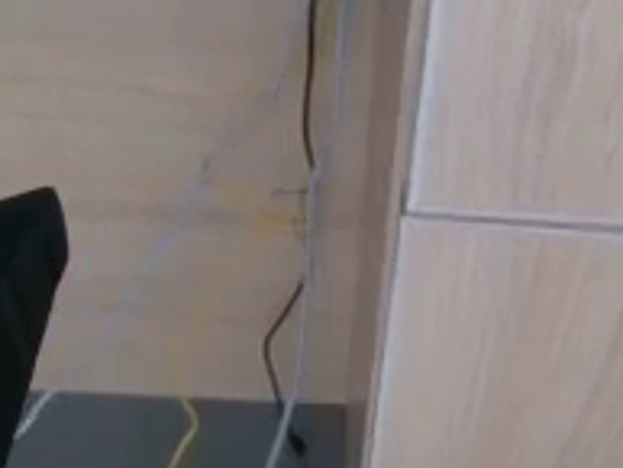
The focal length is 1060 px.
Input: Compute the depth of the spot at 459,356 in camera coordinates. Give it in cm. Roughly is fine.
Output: approximately 45 centimeters
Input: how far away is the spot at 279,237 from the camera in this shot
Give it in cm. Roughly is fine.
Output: approximately 109 centimeters
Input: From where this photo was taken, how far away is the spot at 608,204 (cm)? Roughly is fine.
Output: approximately 38 centimeters
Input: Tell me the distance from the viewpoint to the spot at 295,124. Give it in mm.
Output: approximately 978 millimeters
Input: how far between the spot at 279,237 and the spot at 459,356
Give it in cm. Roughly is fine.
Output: approximately 65 centimeters
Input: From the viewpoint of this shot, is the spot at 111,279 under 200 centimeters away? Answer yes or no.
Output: yes
